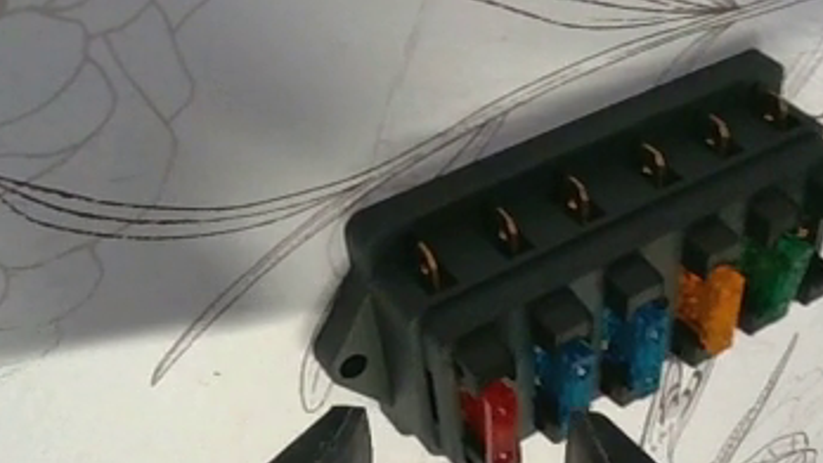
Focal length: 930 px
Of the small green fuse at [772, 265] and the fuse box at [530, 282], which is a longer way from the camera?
small green fuse

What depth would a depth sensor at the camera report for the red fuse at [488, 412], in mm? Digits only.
152

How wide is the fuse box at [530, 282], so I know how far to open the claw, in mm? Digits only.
51

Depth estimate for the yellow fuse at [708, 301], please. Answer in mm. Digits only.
168

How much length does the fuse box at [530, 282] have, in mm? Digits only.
100

